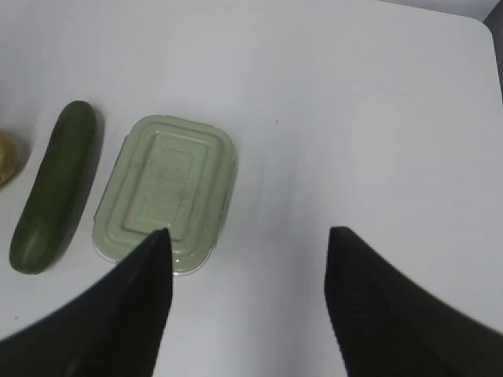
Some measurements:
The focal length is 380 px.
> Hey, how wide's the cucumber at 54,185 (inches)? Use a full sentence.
The cucumber at 54,185 is roughly 2 in across.
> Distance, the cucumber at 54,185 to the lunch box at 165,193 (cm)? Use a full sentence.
A straight line from the cucumber at 54,185 to the lunch box at 165,193 would be 10 cm long.
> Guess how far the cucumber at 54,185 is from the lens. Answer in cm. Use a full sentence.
The cucumber at 54,185 has a depth from the camera of 35 cm.
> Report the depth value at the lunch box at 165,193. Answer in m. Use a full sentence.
From the viewpoint of this photo, the lunch box at 165,193 is 0.34 m away.
